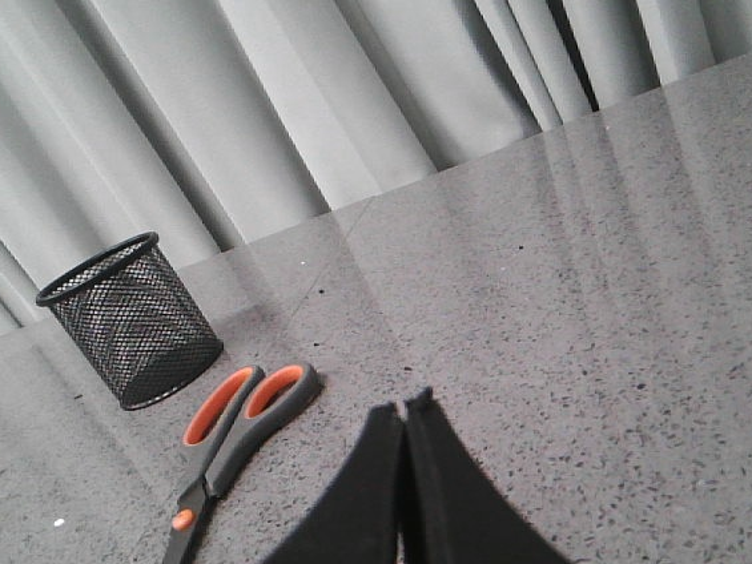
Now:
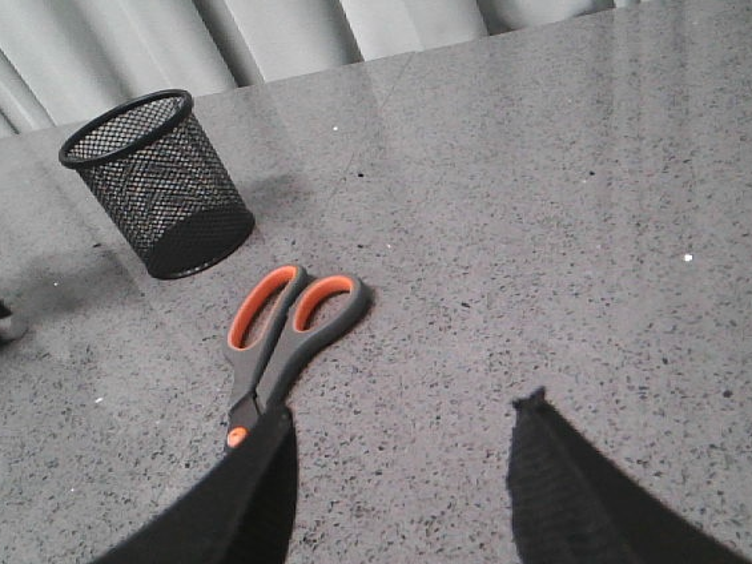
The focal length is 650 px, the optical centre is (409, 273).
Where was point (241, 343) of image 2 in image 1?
[197, 441]
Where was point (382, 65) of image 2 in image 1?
[347, 210]
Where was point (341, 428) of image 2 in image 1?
[285, 495]
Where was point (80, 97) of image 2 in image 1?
hidden
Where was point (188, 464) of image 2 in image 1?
[136, 558]
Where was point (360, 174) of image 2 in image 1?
[320, 291]
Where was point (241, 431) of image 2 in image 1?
[186, 513]
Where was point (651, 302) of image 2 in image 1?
[572, 329]
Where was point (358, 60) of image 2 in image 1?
[327, 211]
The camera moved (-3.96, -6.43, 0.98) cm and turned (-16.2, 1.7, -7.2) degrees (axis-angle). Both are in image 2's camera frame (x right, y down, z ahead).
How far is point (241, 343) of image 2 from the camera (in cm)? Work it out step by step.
Match in image 1: (197, 441)
Lens distortion: small
Without the rotation = (197, 441) rotated by (16.2, -1.7, 7.2) degrees = (174, 226)
Disparity in y = 226 - 343 = -117 px
Pixels from centre = 226 - 273 = -47 px
Depth = (focal length * move down - pixels from centre * move ahead) / disparity = (650 * (-6.43) - (-47) * 0.98) / (-117) = (-4179.5 - (-46.06)) / (-117) = -4133.44 / (-117) = 35.3 cm
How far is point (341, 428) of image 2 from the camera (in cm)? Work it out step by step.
Match in image 1: (285, 495)
Lens distortion: small
Without the rotation = (285, 495) rotated by (16.2, -1.7, 7.2) degrees = (257, 287)
Disparity in y = 287 - 428 = -141 px
Pixels from centre = 287 - 273 = 14 px
Depth = (focal length * move down - pixels from centre * move ahead) / disparity = (650 * (-6.43) - 14 * 0.98) / (-141) = (-4179.5 - 13.72) / (-141) = -4193.22 / (-141) = 29.7 cm
